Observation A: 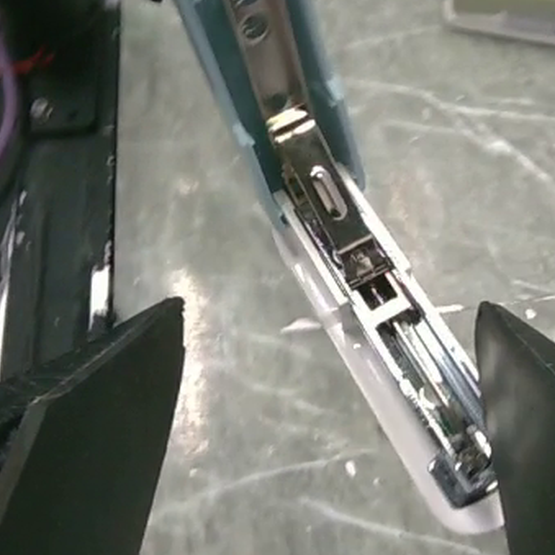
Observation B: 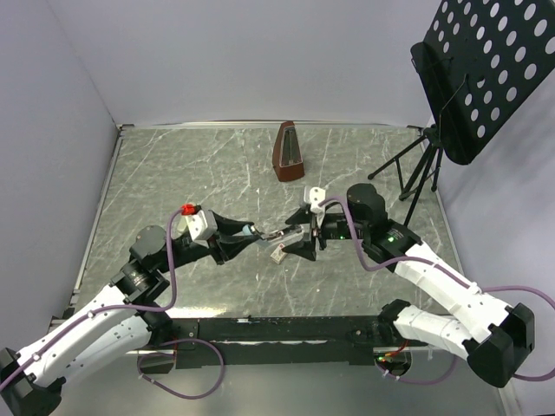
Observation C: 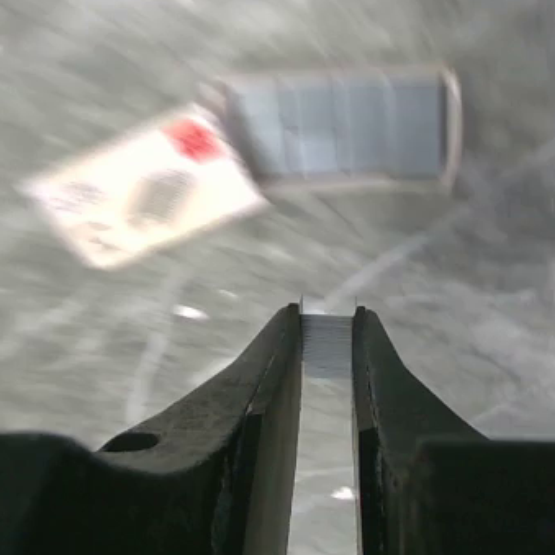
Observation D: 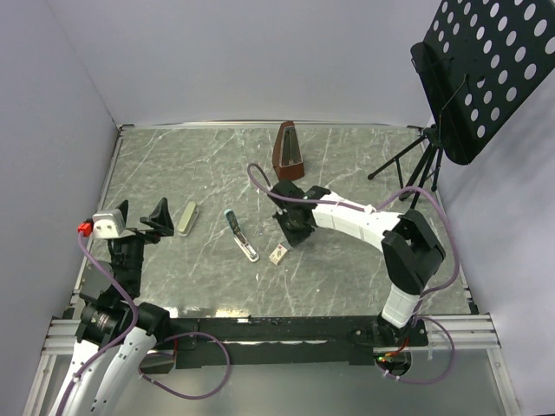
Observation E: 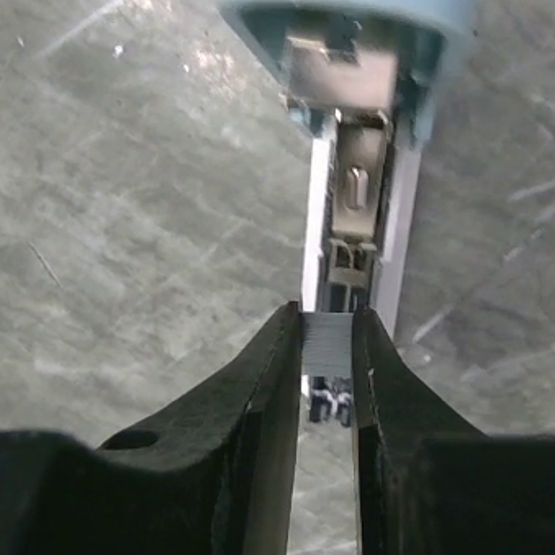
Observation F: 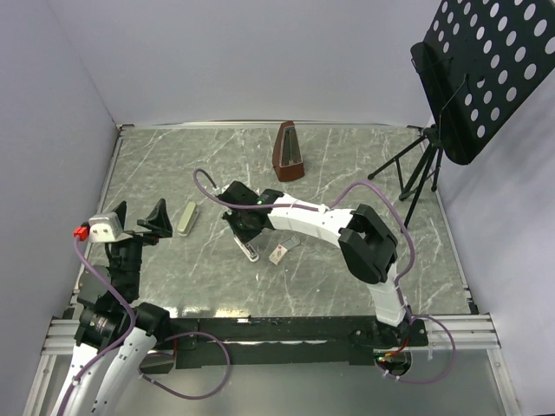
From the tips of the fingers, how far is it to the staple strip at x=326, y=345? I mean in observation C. 0.3 in
